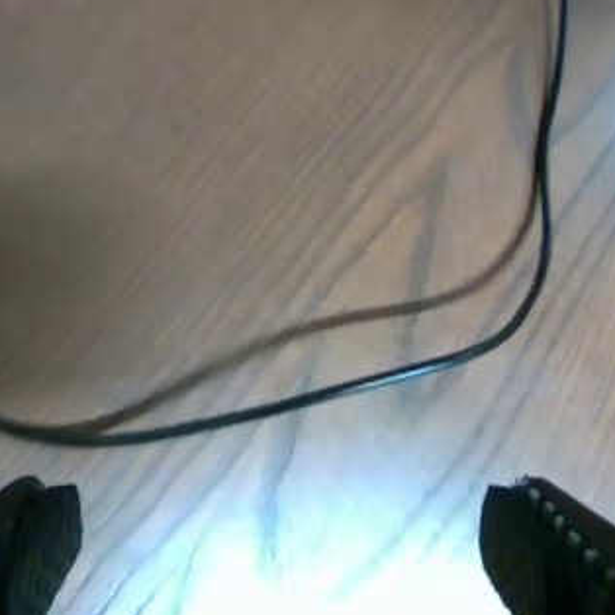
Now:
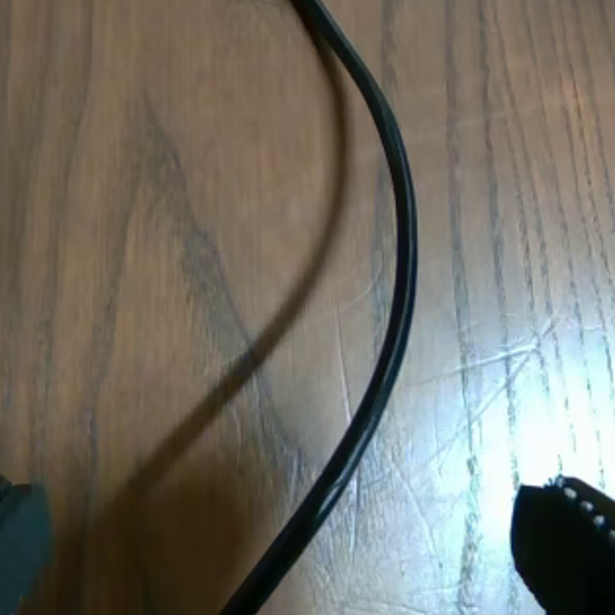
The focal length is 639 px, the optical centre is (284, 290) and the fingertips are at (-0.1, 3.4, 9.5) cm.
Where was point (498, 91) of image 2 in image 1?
[598, 279]
